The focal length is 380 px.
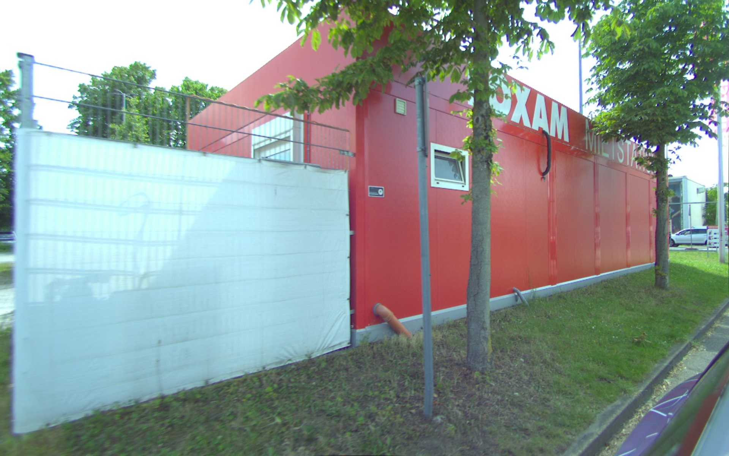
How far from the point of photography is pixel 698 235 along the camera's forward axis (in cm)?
3240

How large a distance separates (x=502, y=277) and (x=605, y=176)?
523 cm

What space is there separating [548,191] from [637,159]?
12.2ft

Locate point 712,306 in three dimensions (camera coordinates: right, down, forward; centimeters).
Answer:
(634, 143, 678)

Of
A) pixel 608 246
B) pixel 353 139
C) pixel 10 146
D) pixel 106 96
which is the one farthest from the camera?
pixel 10 146

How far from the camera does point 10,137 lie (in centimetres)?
4918

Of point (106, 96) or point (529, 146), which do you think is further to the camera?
point (529, 146)

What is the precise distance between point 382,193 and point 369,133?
675mm

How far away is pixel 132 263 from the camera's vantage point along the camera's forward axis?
2.60m

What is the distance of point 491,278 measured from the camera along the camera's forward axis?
565 centimetres

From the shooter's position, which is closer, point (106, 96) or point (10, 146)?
point (106, 96)

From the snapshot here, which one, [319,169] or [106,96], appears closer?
[106,96]

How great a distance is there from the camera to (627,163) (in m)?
10.0

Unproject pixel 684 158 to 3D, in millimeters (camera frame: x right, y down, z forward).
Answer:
(6984, -1354, 8111)

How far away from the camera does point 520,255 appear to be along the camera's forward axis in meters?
6.25

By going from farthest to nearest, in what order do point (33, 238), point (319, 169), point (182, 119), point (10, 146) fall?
point (10, 146)
point (319, 169)
point (182, 119)
point (33, 238)

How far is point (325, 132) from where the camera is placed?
445cm

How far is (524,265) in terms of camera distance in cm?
634

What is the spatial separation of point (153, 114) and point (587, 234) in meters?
8.55

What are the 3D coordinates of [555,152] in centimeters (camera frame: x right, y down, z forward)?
(374, -130, 719)

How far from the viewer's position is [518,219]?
6.22m

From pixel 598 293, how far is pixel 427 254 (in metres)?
4.28

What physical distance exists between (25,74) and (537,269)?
6.98 m
